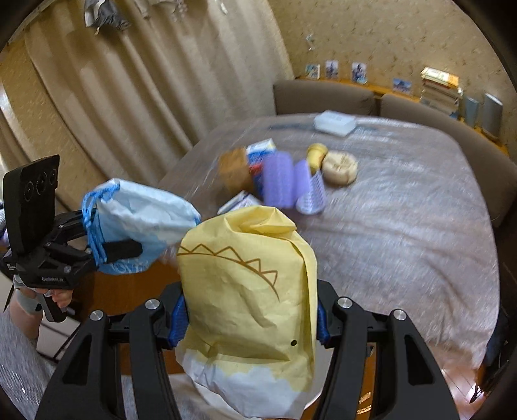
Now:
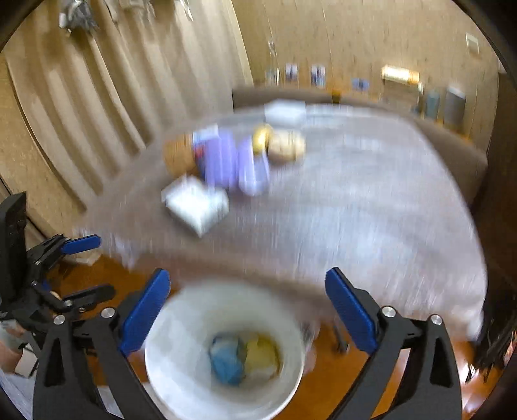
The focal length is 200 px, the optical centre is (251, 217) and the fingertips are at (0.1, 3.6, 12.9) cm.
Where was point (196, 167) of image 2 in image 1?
[253, 183]
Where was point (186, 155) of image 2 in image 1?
[242, 171]
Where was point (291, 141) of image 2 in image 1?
[343, 161]
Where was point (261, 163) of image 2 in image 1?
[317, 185]
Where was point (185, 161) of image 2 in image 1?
[241, 177]
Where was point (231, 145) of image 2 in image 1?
[289, 165]
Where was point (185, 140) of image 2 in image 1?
[240, 154]
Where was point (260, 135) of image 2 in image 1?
[315, 154]
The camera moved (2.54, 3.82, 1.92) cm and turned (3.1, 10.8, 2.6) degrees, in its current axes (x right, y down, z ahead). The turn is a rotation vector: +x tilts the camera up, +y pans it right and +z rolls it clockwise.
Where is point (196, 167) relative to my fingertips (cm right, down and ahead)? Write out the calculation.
In image 1: (253, 183)
Lens distortion: too large to triangulate
Depth ≈ 28.2 cm
Right of the camera ≈ -8.0 cm
Down from the camera ≈ -7.5 cm
Offset = (right, down, depth) - fingertips = (-8.0, -7.5, 28.2) - (0.1, 3.6, 12.9) = (-8.1, -11.1, 15.3) cm
Would the fingertips close on that exact spot? no
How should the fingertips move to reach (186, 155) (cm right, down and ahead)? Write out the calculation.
In image 1: (242, 171)
Lens distortion: too large to triangulate
Depth ≈ 27.4 cm
Right of the camera ≈ -9.6 cm
Down from the camera ≈ -9.2 cm
Offset = (right, down, depth) - fingertips = (-9.6, -9.2, 27.4) - (0.1, 3.6, 12.9) = (-9.7, -12.8, 14.5) cm
Would the fingertips close on that exact spot? no
